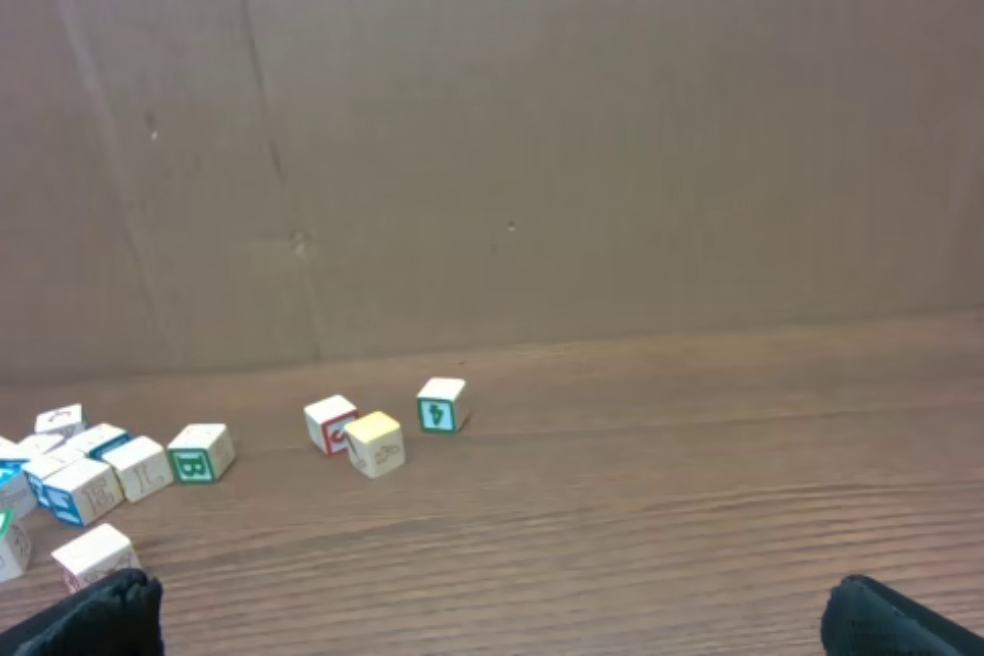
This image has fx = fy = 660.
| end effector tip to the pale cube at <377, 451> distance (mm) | 367 |
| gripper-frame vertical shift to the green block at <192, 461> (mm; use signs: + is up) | -181 |
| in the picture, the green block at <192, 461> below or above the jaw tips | above |
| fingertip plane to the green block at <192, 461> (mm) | 316 |
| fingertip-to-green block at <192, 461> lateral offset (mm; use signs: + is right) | -223 |
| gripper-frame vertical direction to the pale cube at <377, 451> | down |
